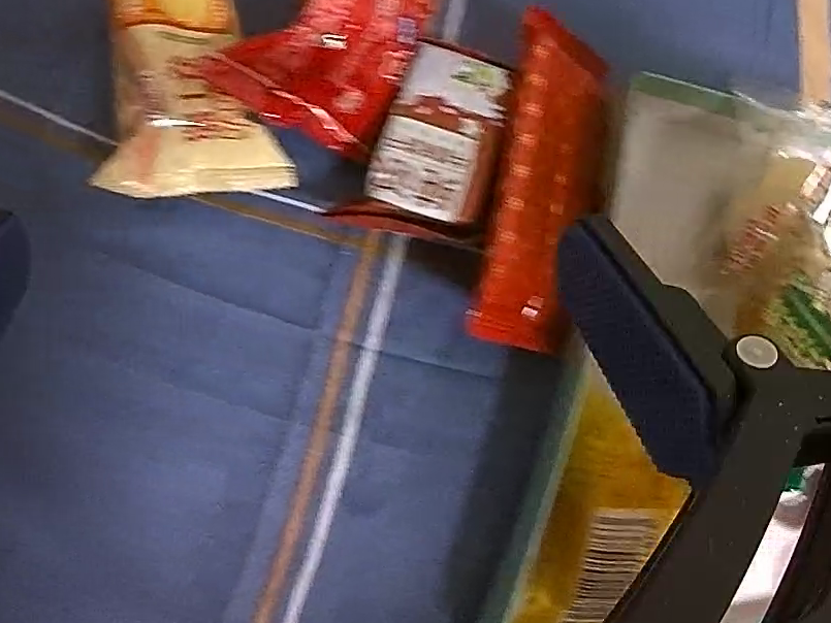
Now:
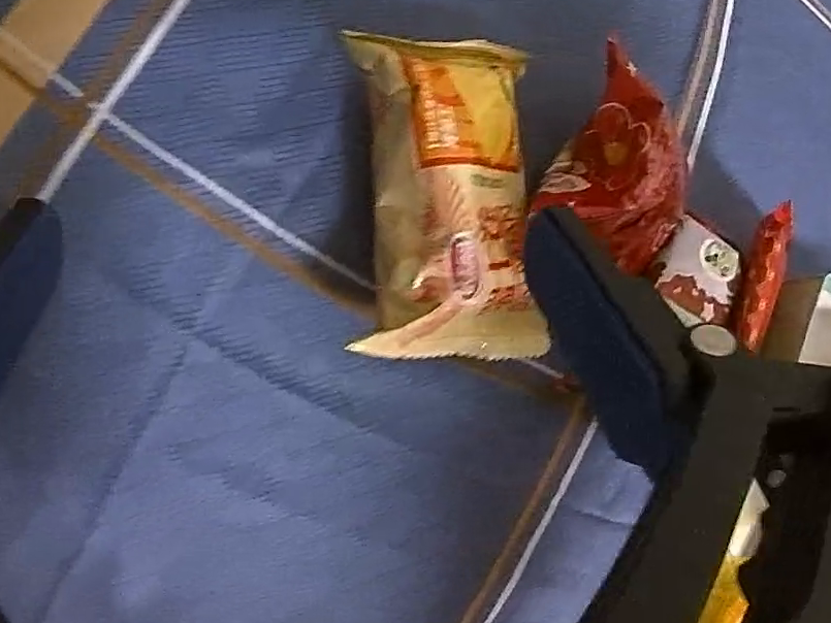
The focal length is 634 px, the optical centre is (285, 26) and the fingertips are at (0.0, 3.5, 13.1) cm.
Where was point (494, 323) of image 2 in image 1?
[212, 152]
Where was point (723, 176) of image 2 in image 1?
[495, 9]
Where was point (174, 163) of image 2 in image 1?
out of view
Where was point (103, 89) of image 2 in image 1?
out of view
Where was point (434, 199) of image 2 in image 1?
[125, 53]
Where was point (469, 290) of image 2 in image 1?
[157, 114]
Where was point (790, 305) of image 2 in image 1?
[610, 117]
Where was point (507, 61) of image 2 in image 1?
out of view
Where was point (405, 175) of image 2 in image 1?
[114, 47]
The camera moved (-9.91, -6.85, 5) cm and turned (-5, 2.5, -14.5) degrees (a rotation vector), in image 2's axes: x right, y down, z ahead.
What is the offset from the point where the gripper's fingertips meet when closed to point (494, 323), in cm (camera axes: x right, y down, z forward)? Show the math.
Match in image 1: (212, 152)
Lens distortion: too large to triangulate
Depth ≈ 15.8 cm
Right of the camera ≈ 5.9 cm
Down from the camera ≈ 8.4 cm
From the fingertips = (right, down, depth) - fingertips = (5.9, 8.4, 15.8) - (0.0, 3.5, 13.1) = (5.9, 4.9, 2.7) cm
Between the fingers? no
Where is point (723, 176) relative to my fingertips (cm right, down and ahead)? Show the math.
Match in image 1: (495, 9)
Lens distortion: too large to triangulate
Depth ≈ 21.1 cm
Right of the camera ≈ 18.1 cm
Down from the camera ≈ 6.2 cm
From the fingertips = (right, down, depth) - fingertips = (18.1, 6.2, 21.1) - (0.0, 3.5, 13.1) = (18.1, 2.7, 8.0) cm
Between the fingers? no
